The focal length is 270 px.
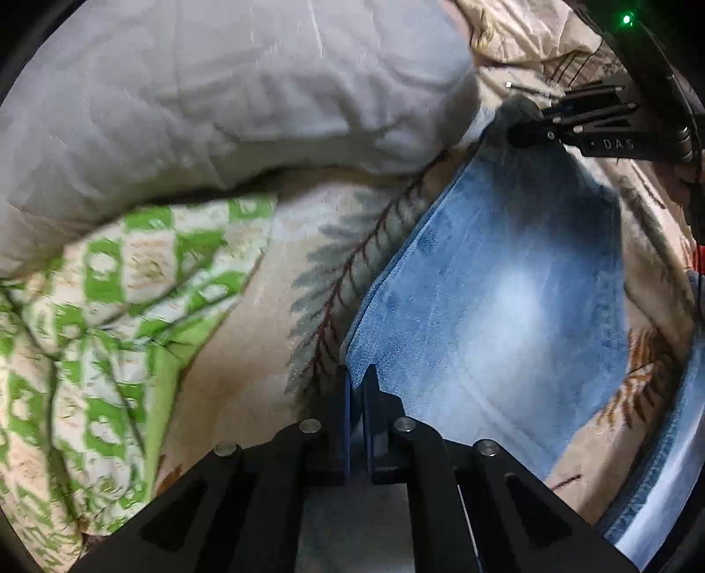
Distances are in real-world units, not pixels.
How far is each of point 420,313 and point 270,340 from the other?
0.093 meters

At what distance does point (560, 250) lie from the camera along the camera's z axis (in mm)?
146

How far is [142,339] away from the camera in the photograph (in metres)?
0.153

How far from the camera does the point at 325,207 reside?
199mm

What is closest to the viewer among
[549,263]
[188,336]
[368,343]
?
[368,343]

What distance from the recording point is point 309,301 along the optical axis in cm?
17.1

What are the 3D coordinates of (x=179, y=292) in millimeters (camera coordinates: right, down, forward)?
(-123, -7, 166)

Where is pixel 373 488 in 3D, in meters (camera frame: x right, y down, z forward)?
(0.010, 0.084, 0.101)

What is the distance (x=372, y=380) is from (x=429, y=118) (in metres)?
0.181

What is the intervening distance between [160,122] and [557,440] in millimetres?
286

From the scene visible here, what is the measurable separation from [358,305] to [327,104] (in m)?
0.127

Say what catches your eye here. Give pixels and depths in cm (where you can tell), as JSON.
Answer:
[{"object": "leaf-print blanket", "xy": [247, 352], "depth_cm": 16.3}, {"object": "green-and-white patterned cloth", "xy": [97, 318]}]

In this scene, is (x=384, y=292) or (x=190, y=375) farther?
(x=190, y=375)

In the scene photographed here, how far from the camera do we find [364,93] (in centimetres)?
13.2

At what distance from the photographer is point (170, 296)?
6.45 inches

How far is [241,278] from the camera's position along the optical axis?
184 millimetres

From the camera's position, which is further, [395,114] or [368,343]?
[395,114]

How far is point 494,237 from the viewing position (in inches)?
5.96
